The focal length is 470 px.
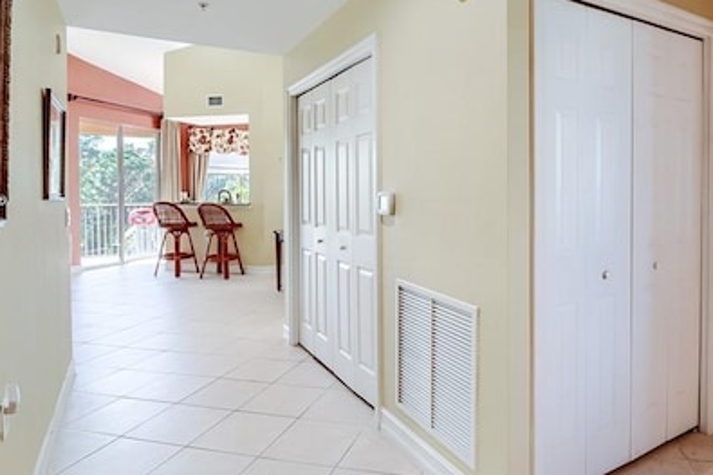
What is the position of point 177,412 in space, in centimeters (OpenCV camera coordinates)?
(-98, 98, 298)

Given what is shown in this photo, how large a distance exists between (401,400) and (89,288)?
563 cm

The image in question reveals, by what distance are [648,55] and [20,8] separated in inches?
102

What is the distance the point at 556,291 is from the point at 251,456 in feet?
5.44

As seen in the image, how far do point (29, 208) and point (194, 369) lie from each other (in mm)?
1814

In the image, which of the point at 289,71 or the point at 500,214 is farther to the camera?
the point at 289,71

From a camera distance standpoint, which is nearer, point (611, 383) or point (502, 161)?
point (502, 161)

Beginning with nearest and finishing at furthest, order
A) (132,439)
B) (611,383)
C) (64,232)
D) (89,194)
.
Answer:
(611,383)
(132,439)
(64,232)
(89,194)

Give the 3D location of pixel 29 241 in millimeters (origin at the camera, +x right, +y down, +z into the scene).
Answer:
(-1333, -2, 2209)

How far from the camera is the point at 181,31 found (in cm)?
342

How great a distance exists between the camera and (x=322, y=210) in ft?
11.1

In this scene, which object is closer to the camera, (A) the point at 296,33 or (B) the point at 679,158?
(B) the point at 679,158

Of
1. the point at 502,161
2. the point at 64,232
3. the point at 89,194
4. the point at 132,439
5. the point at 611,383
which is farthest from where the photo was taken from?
the point at 89,194

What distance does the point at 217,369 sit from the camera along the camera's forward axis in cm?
365

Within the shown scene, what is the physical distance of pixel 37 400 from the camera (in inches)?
91.1

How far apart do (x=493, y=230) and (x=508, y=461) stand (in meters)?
0.82

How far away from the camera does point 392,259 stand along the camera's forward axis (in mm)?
2410

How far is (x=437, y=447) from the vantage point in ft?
6.99

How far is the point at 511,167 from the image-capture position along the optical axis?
5.19 feet

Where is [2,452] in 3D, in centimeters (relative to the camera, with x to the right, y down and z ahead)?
(-108, 66, 173)

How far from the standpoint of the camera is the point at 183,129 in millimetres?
8720

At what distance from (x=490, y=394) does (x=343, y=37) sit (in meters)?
2.17

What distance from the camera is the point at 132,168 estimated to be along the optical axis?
8.74m
